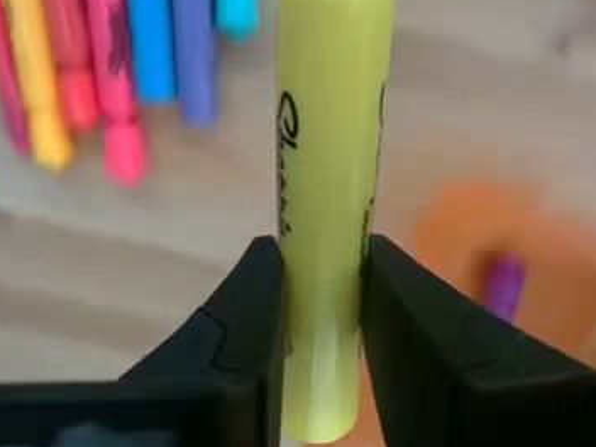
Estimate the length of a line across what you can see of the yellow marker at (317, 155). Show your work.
Physical size ≈ 1.6 cm
Opposite edges: (276, 155), (377, 157)
Apparent size = sqrt((377 - 276)^2 + (157 - 155)^2) = 101 px
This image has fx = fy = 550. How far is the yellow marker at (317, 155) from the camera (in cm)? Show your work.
Distance = focal length * physical size / apparent size = 550 * 1.6 / 101 = 8.7 cm
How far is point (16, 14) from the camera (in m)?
0.22
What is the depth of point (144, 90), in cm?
23.2
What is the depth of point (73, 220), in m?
0.28
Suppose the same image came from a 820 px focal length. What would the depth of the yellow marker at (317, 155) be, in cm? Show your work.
Distance = focal length * physical size / apparent size = 820 * 1.6 / 101 = 13.0 cm
